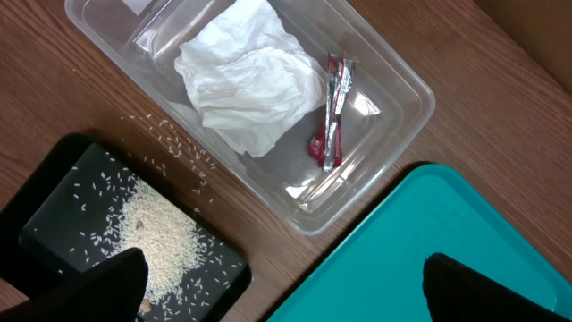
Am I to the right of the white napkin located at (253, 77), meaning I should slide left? Yes.
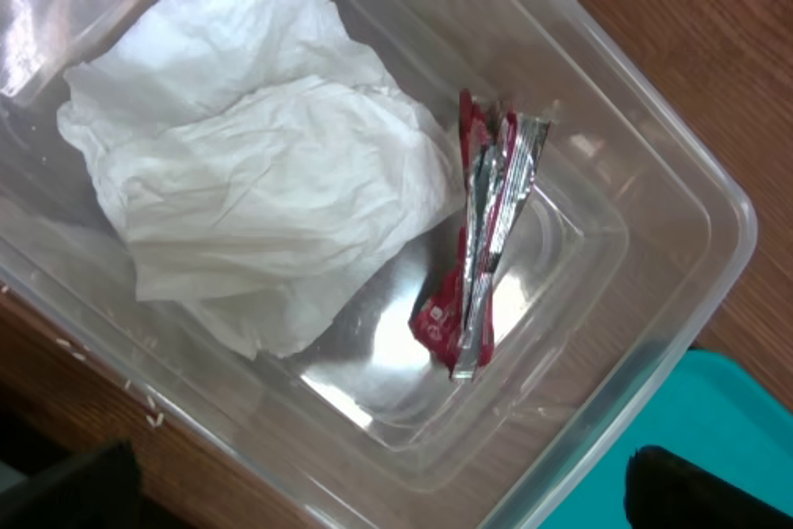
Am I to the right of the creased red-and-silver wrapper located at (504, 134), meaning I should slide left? No.
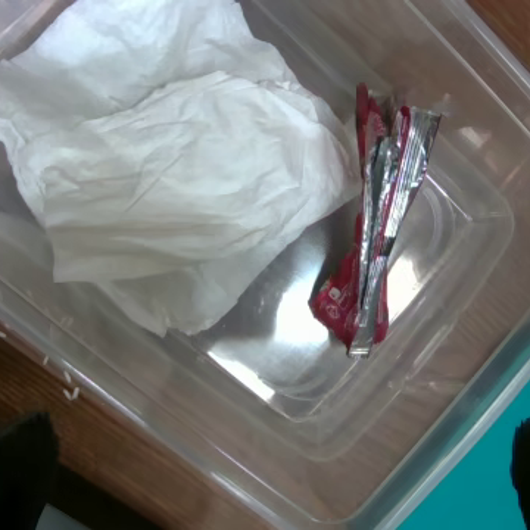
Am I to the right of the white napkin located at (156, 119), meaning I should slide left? Yes.
